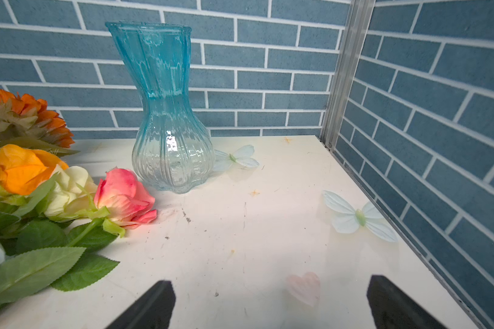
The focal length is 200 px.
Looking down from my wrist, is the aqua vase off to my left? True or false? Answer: True.
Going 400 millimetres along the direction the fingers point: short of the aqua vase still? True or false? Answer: False.
